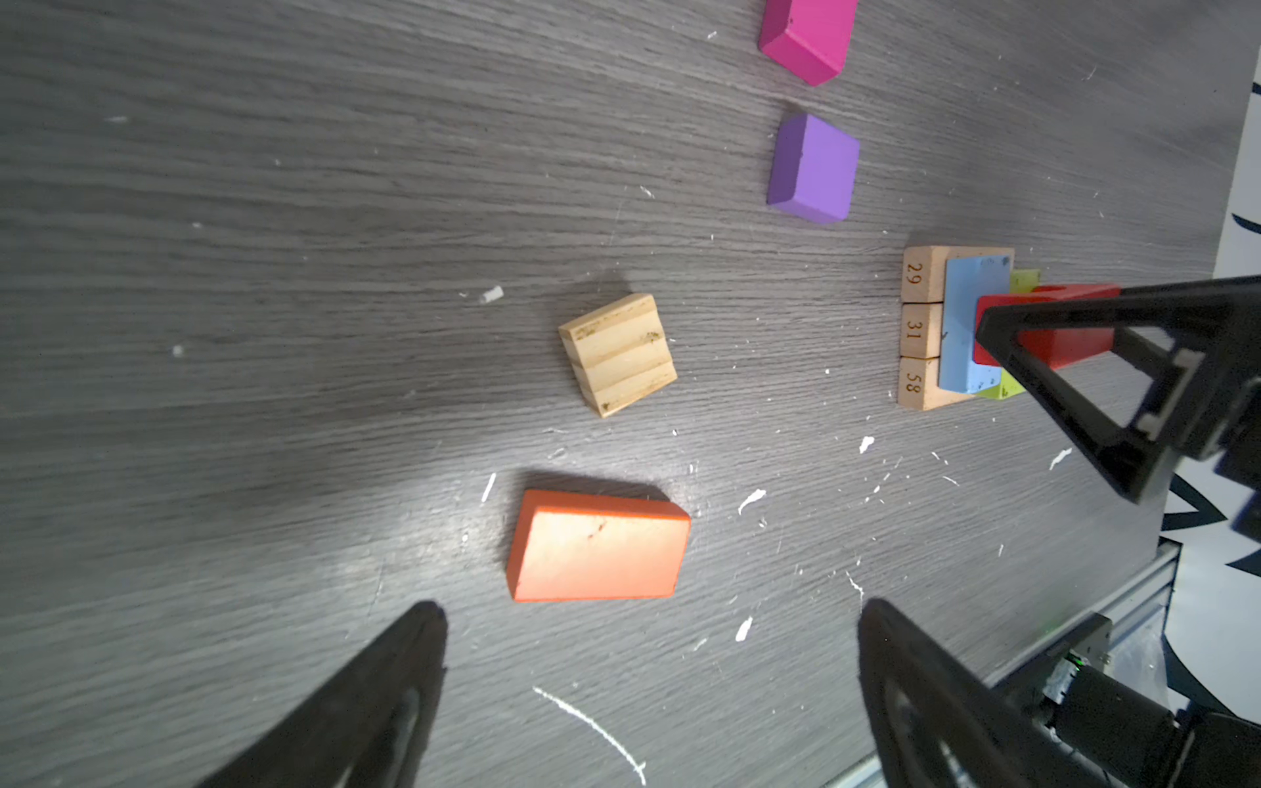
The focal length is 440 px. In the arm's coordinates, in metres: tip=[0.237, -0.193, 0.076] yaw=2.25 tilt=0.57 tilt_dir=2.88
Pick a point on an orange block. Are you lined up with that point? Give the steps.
Orange block: pixel (596, 546)
Where the gripper would land: (564, 524)
Gap right in the image ~ 0.011 m
Gap up in the image ~ -0.010 m
Image right, in the arm's axes = (cos(yaw), sin(yaw)) = (cos(2.25), sin(2.25)) = (-0.628, 0.778)
Image up, in the arm's axes = (-sin(yaw), cos(yaw)) = (-0.778, -0.628)
Move = gap right * image right + gap up * image up = 0.011 * (-0.628, 0.778) + (-0.010) * (-0.778, -0.628) = (0.001, 0.015) m
Target = tip + move = (0.237, -0.193) + (0.001, 0.015) = (0.238, -0.178) m
Distance to move = sqrt(0.001**2 + 0.015**2) = 0.015 m
Lined up (within 0.02 m)? 0.015 < 0.02, so yes
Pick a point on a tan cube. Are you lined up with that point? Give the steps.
Tan cube: pixel (618, 353)
Where the gripper would land: (564, 524)
Gap right in the image ~ 0.019 m
Gap up in the image ~ 0.050 m
Image right, in the arm's axes = (cos(yaw), sin(yaw)) = (cos(2.25), sin(2.25)) = (-0.628, 0.778)
Image up, in the arm's axes = (-sin(yaw), cos(yaw)) = (-0.778, -0.628)
Move = gap right * image right + gap up * image up = 0.019 * (-0.628, 0.778) + 0.050 * (-0.778, -0.628) = (-0.051, -0.017) m
Target = tip + move = (0.237, -0.193) + (-0.051, -0.017) = (0.186, -0.210) m
Distance to move = sqrt((-0.051)**2 + (-0.017)**2) = 0.054 m
Lined up (within 0.02 m)? 0.054 >= 0.02, so no
